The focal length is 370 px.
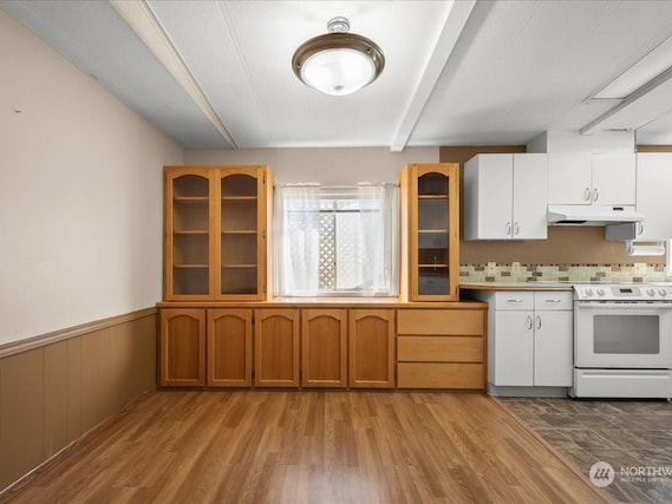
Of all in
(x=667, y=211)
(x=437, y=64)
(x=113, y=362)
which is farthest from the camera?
(x=667, y=211)

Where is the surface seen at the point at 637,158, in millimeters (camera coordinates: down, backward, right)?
(-817, -3199, 2636)

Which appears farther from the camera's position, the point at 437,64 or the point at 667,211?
the point at 667,211

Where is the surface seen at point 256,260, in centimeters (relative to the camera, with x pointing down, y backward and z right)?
(7, -328, -71)

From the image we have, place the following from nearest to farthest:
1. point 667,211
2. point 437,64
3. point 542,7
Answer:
point 542,7, point 437,64, point 667,211

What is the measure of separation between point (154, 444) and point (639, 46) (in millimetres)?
3581

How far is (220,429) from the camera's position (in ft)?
7.86

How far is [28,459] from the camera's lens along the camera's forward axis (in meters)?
1.86

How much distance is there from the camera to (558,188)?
10.6 feet

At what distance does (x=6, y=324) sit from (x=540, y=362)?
3.50 meters

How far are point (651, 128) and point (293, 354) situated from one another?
12.1 ft

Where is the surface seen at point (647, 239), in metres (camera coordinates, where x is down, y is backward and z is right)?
(-0.12, -3.25, 2.78)

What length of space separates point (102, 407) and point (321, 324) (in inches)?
65.3

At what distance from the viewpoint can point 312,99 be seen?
2703mm

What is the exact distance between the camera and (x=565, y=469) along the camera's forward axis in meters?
1.93

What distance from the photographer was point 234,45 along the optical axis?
2036 mm

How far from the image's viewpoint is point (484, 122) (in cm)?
309

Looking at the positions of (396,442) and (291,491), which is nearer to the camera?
(291,491)

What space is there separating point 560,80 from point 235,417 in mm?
3169

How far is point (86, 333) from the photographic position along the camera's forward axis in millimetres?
2254

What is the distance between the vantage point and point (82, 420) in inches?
88.0

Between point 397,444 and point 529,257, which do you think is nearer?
point 397,444

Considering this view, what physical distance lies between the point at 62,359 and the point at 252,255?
1580 millimetres
